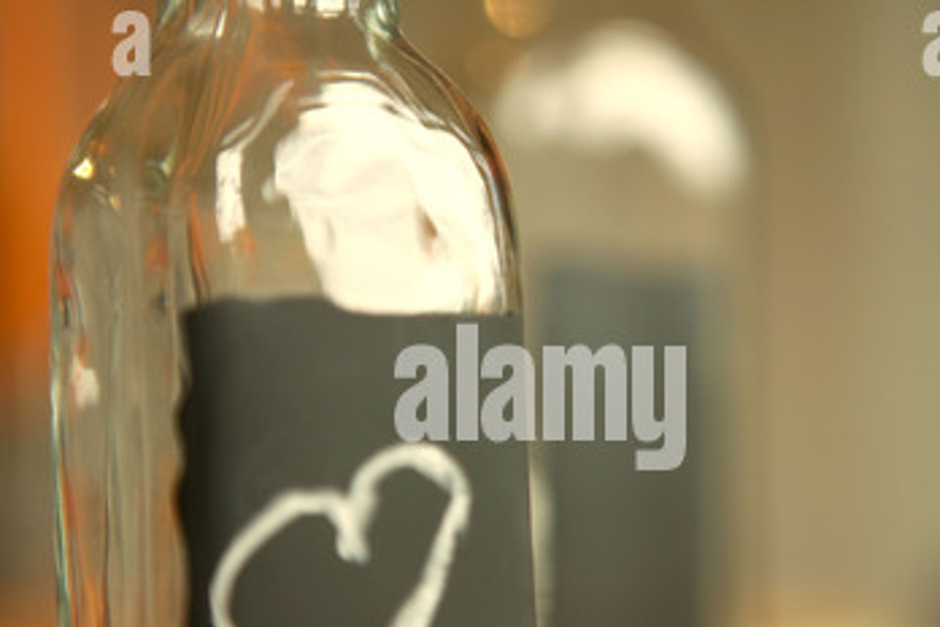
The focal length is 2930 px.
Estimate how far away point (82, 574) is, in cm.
52.3
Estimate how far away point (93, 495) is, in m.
0.521
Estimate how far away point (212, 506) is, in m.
0.505
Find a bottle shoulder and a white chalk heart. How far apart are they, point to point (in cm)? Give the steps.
Bottle shoulder: pixel (306, 179), depth ≈ 51.1 cm
White chalk heart: pixel (352, 549), depth ≈ 50.4 cm
Offset across the image ≈ 6.5 cm
Depth offset = 51.1 − 50.4 = 0.7 cm
Distance = √(offset across the image² + depth offset²) = √(6.5² + 0.7²) = 6.5 cm
